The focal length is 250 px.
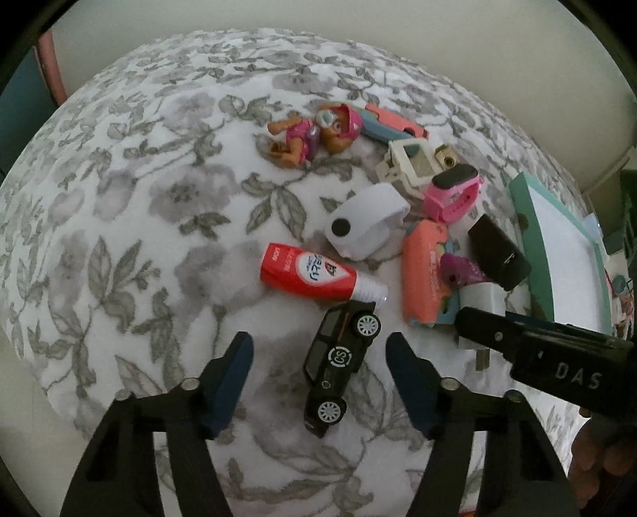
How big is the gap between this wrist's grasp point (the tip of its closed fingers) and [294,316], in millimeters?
19

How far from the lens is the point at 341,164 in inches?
7.32

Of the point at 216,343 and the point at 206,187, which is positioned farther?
the point at 206,187

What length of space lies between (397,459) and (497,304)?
118 mm

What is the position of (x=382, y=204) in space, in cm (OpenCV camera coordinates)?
(3.4, -3.6, 12.1)

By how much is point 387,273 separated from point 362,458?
122mm

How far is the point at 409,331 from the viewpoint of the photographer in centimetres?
14.8

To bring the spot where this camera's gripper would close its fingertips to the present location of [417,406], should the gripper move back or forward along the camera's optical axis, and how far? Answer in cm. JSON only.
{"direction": "back", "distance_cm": 5.9}

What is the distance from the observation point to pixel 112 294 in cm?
12.4

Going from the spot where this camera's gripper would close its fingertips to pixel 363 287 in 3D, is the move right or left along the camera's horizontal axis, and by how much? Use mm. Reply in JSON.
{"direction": "right", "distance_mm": 26}

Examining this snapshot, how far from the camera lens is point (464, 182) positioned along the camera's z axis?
143mm

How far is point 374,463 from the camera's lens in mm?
115

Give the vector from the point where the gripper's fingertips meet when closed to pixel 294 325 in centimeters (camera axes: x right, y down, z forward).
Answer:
(-1.3, -0.5, 0.8)

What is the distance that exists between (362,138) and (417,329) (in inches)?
6.83

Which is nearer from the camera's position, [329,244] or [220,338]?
[220,338]

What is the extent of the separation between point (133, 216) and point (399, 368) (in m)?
0.201

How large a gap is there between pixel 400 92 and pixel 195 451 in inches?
15.35

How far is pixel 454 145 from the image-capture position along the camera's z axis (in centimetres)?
23.0

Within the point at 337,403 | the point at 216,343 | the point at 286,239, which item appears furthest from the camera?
the point at 286,239

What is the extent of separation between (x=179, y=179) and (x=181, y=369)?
140mm

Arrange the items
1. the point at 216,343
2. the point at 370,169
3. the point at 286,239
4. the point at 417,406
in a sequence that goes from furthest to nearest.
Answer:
the point at 370,169 → the point at 286,239 → the point at 216,343 → the point at 417,406

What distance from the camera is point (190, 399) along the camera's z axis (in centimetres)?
6.6

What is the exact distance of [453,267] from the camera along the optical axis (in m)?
0.132

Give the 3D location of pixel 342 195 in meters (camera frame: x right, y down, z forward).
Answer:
(0.019, -0.058, 0.175)

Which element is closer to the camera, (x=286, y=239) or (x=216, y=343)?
(x=216, y=343)

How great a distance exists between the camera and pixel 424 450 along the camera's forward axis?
120 millimetres

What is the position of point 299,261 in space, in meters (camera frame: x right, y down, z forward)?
(-0.009, -0.006, 0.130)
